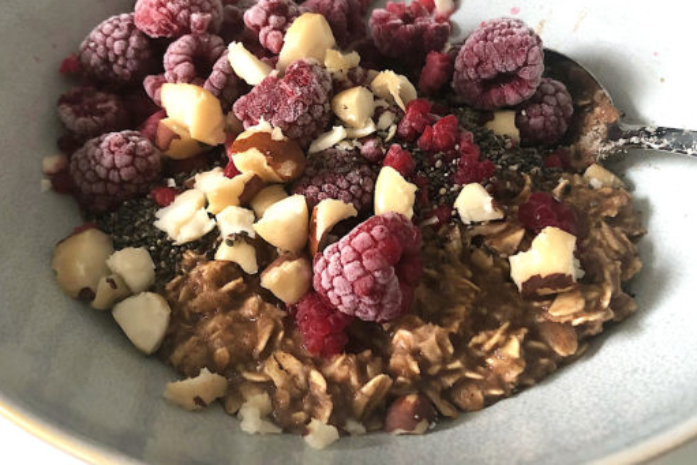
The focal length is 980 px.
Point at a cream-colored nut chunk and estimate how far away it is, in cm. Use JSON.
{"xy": [546, 257], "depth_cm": 19.5}
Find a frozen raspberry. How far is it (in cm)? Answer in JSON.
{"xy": [371, 267], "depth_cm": 18.3}
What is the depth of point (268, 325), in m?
0.193
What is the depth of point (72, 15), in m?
0.231
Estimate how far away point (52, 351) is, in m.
0.182
